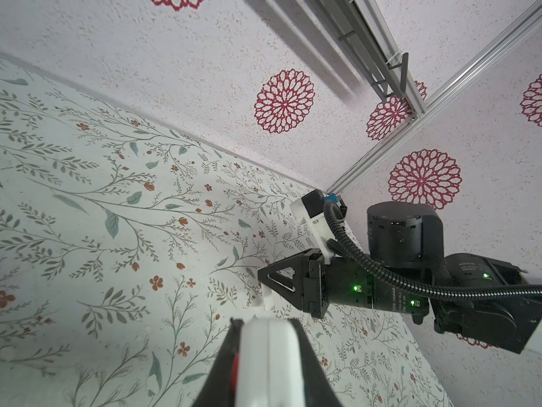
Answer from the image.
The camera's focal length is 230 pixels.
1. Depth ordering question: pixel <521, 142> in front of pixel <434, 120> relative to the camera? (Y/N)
Y.
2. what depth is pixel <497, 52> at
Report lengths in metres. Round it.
It's about 0.68 meters away.
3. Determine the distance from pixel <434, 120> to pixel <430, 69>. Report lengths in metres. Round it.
My estimate is 0.17 meters.
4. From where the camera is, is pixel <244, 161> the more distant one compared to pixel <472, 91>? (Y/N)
N.
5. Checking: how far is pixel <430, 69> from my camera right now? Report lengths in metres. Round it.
Its depth is about 0.68 meters.
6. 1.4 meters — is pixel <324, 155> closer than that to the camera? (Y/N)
Y.
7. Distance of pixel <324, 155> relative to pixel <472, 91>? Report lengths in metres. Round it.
About 0.48 meters apart.
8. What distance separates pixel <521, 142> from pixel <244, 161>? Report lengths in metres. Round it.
The distance is about 0.76 meters.
